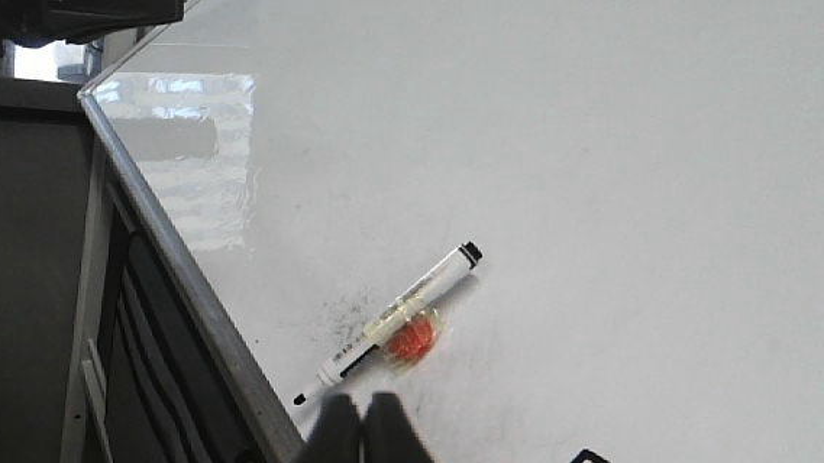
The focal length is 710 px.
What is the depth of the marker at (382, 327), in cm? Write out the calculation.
Actual size ≈ 12.4 cm
Endpoints: (320, 381), (476, 248)
Size in pixels = sqrt((476 - 320)^2 + (381 - 248)^2) = 205 px
Distance from the camera = focal length * actual size / size in pixels = 710 * 12.4 / 205 = 42.9 cm
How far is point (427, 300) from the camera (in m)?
0.43
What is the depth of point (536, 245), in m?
0.41
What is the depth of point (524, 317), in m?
0.39
